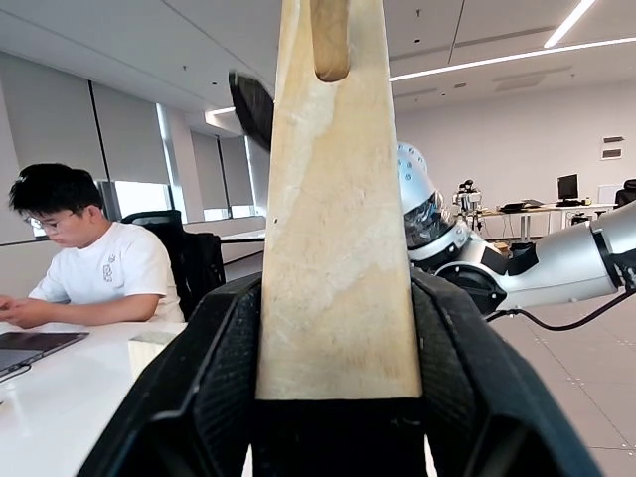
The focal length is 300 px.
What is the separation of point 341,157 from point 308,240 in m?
0.026

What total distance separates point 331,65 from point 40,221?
3.907 ft

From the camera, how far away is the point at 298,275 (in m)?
0.077

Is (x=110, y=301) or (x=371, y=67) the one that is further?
(x=110, y=301)

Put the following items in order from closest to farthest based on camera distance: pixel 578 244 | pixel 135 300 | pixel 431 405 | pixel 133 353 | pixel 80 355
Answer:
pixel 431 405, pixel 133 353, pixel 578 244, pixel 80 355, pixel 135 300

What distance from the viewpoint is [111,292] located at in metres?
1.008

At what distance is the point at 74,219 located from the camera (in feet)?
3.071

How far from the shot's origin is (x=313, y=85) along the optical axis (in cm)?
8.9

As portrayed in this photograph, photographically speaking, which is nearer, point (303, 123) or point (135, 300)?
point (303, 123)

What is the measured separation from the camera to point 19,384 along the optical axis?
2.107 ft

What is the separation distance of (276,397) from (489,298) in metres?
0.296

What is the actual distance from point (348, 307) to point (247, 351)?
25 mm

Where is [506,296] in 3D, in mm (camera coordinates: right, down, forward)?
(180, 39, 308)

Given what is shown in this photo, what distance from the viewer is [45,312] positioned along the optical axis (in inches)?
35.72

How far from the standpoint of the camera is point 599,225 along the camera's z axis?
279mm

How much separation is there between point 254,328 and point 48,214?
3.818 feet

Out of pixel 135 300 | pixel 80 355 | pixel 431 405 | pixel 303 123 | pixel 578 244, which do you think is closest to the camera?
pixel 431 405

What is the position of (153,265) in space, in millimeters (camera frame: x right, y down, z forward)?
(-603, 27, 1037)

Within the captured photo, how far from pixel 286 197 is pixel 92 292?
4.023 ft

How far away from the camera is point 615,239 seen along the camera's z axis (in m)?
0.263

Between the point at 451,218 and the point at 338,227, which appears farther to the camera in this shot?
the point at 451,218

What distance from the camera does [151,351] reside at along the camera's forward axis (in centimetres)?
22.2

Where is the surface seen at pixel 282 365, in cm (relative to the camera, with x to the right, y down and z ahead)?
(-1.1, 2.5, 7.1)
